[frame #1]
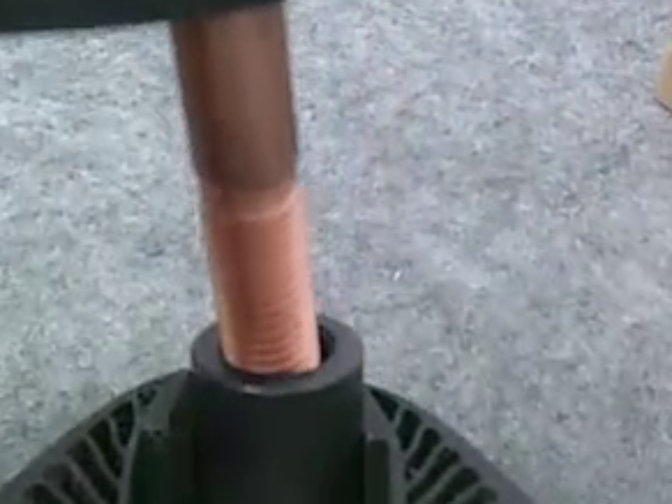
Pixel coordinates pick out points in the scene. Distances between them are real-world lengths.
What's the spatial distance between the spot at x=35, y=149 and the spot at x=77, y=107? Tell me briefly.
Looks like 2.1 cm.
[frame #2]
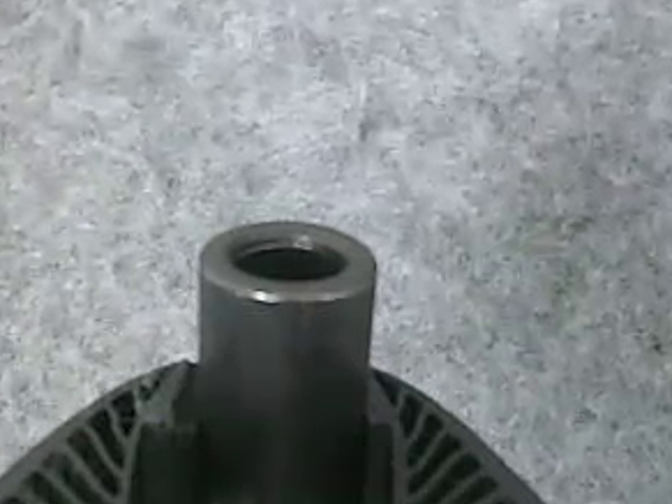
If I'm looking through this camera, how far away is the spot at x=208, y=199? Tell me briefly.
Looks like 25.3 cm.
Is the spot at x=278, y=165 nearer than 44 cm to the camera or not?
yes
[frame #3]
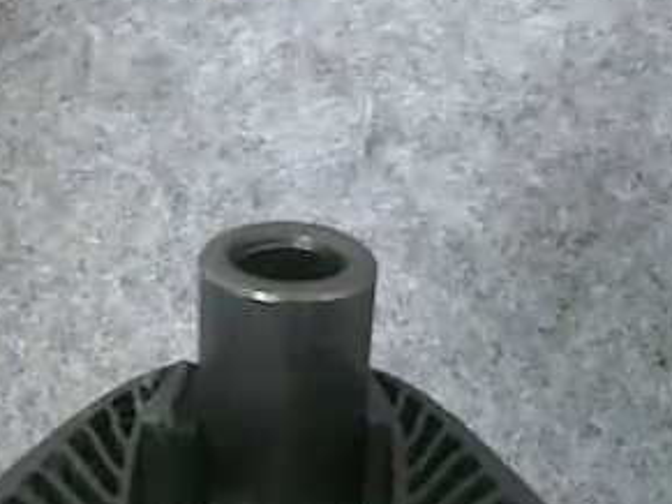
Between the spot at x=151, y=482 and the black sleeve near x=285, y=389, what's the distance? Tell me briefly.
Roughly 1.8 cm in a straight line.
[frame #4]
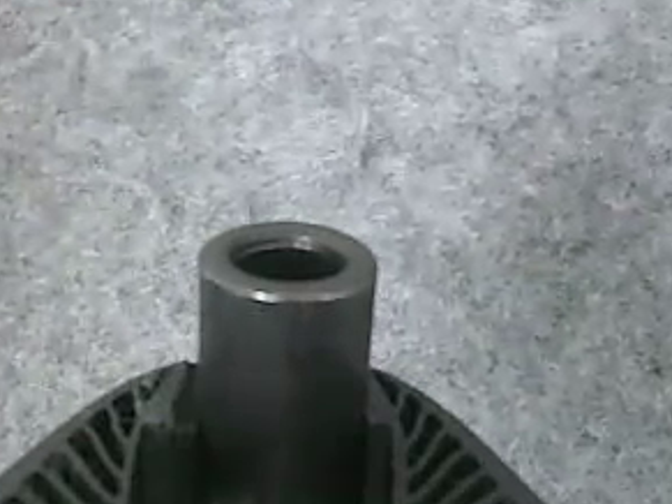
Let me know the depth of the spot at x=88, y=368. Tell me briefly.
Estimated at 25.2 cm.
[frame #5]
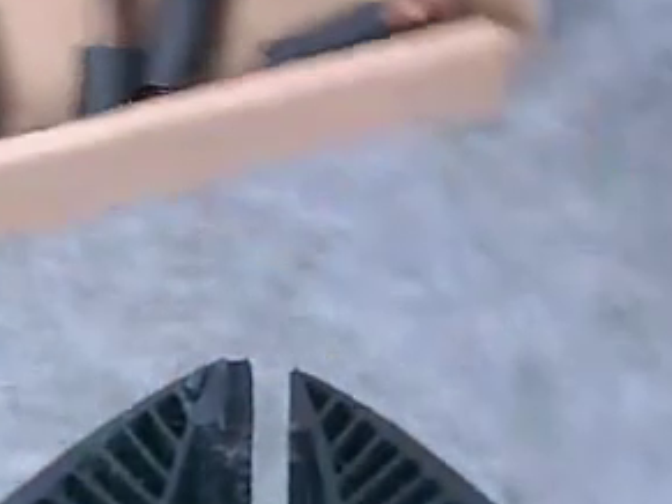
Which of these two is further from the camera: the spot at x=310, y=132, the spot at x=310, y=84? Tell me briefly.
That's the spot at x=310, y=132.
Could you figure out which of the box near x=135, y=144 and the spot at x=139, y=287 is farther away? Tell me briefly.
The spot at x=139, y=287 sits farther back.
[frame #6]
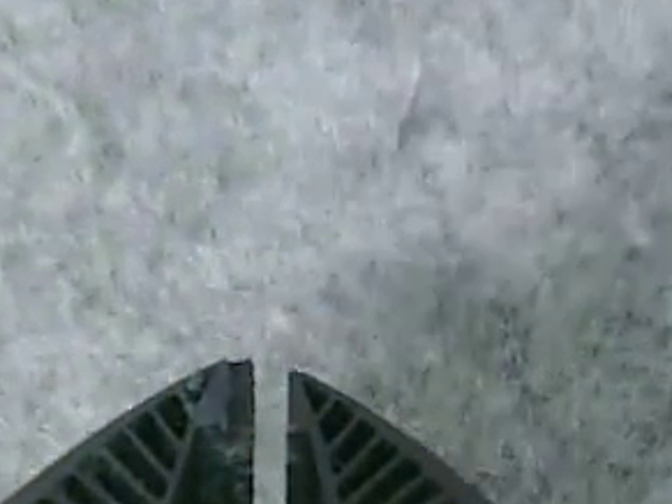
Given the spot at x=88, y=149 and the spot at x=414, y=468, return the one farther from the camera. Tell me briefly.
The farther one is the spot at x=88, y=149.
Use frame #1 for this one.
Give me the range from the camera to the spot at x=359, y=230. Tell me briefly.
It's about 30.4 cm away.
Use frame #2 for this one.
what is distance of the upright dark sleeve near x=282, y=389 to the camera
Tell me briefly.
11.5 cm from the camera.
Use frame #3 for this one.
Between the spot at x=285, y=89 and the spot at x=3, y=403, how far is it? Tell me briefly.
Close to 10.3 cm.
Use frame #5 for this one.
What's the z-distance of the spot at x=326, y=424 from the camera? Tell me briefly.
Somewhere near 12.2 cm.
